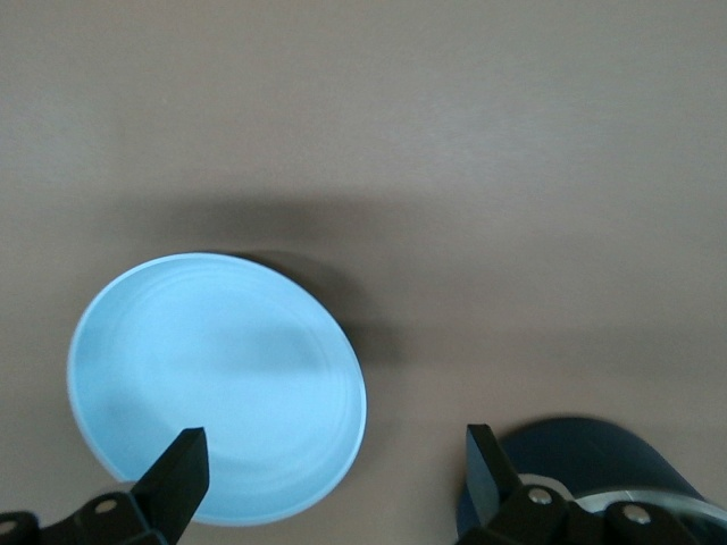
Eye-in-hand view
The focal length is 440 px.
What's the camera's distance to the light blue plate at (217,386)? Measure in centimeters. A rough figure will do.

31 centimeters

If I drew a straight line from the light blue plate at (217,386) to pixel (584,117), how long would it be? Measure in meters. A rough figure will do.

0.30 meters

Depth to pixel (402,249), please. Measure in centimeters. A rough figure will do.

29 centimeters

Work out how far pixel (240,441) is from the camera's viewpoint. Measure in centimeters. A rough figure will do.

32 centimeters

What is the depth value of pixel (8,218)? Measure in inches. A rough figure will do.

12 inches

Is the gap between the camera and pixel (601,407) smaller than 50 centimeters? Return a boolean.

True

